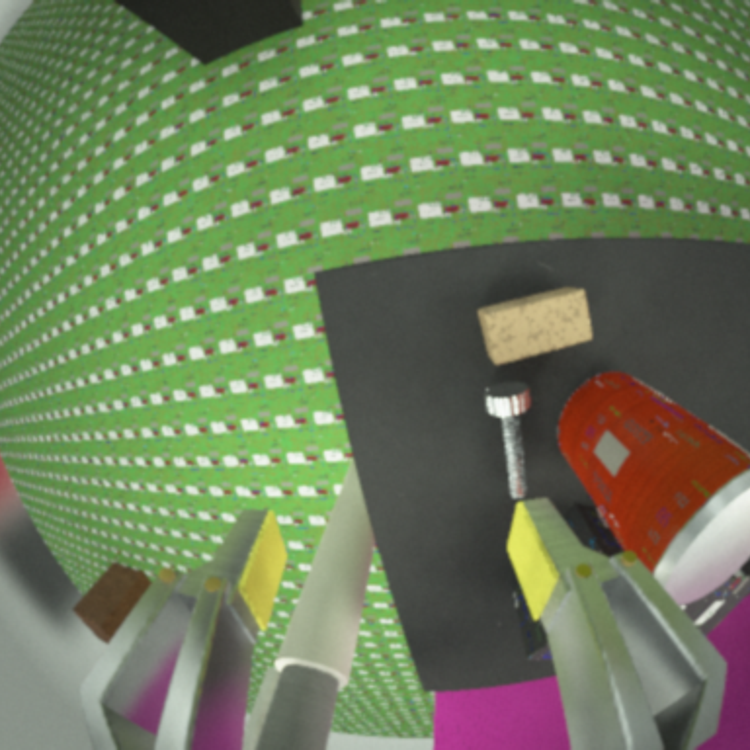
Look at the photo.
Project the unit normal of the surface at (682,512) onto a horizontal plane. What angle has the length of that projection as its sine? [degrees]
89
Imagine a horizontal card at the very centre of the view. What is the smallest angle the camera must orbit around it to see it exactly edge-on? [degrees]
71
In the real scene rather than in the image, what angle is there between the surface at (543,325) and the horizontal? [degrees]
0
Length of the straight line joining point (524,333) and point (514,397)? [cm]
3
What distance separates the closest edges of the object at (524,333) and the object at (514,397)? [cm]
2
